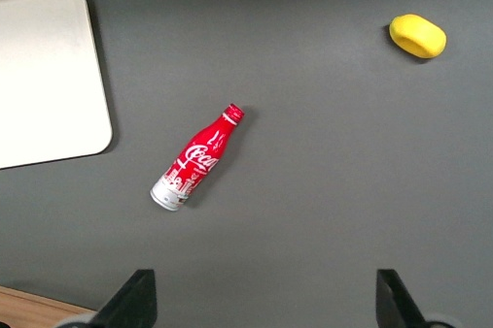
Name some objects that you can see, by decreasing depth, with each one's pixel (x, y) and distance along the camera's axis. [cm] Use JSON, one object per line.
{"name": "red coca-cola bottle", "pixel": [205, 149], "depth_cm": 55.1}
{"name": "yellow lemon", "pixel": [416, 35], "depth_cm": 53.0}

